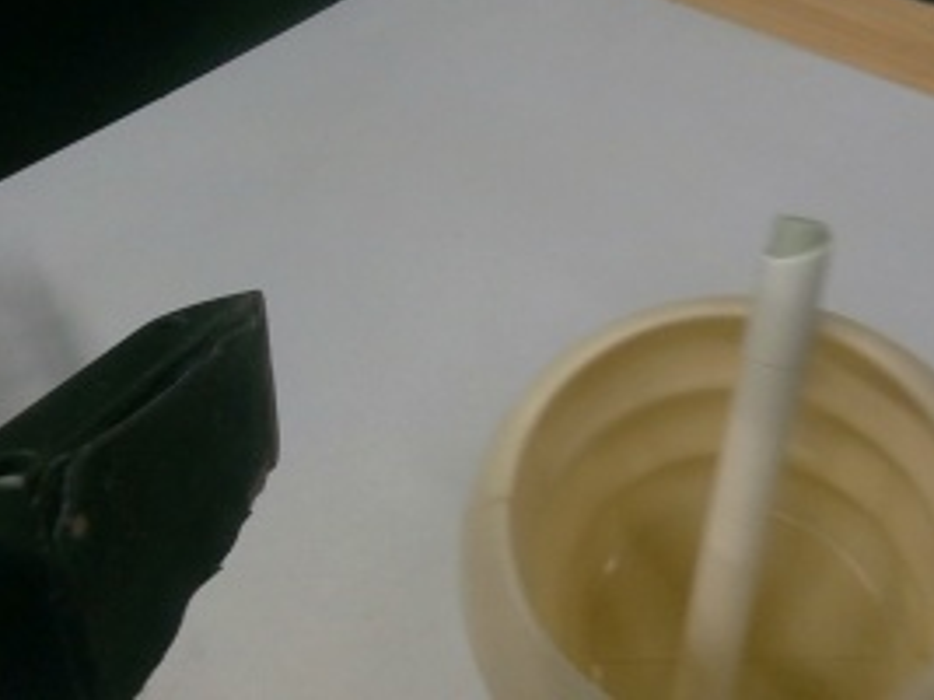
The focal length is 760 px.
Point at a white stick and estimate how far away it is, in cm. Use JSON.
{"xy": [785, 306], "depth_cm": 14.1}
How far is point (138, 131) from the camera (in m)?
0.45
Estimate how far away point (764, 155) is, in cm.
33.7
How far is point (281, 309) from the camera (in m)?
0.33
